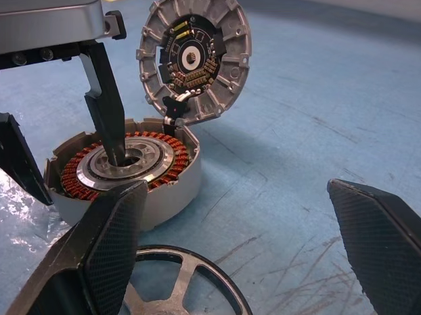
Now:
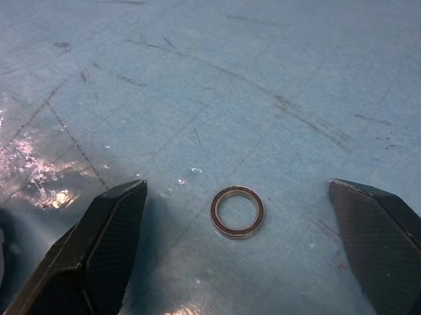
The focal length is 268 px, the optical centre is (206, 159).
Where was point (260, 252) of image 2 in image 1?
[316, 178]
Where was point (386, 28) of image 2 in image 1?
[372, 88]
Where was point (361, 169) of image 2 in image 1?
[362, 149]
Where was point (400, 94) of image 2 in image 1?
[381, 120]
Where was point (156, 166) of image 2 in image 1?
[256, 144]
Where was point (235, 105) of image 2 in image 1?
[292, 120]
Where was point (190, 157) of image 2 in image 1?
[273, 141]
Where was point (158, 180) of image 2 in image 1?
[258, 150]
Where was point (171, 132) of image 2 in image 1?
[259, 130]
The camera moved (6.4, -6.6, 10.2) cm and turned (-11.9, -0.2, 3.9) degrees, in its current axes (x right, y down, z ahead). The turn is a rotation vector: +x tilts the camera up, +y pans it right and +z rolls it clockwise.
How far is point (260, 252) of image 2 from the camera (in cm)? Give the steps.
Same point in image 1: (316, 178)
Lens distortion: small
Corrected for the turn = (316, 178) rotated by (11.9, 0.2, -3.9) degrees = (317, 114)
Parallax in y = 114 − 252 = -138 px
Pixels from centre = 114 − 159 = -45 px
Depth = (focal length × move down − pixels from centre × move ahead) / parallax = (268 × (-6.6) − (-45) × 10.2) / (-138) = (-1768.8 − (-459)) / (-138) = -1309.8 / (-138) = 9.5 cm
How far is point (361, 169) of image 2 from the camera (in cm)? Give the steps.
Same point in image 1: (362, 149)
Lens distortion: small
Corrected for the turn = (362, 149) rotated by (11.9, 0.2, -3.9) degrees = (366, 81)
Parallax in y = 81 − 169 = -88 px
Pixels from centre = 81 − 159 = -78 px
Depth = (focal length × move down − pixels from centre × move ahead) / parallax = (268 × (-6.6) − (-78) × 10.2) / (-88) = (-1768.8 − (-795.6)) / (-88) = -973.2 / (-88) = 11.1 cm
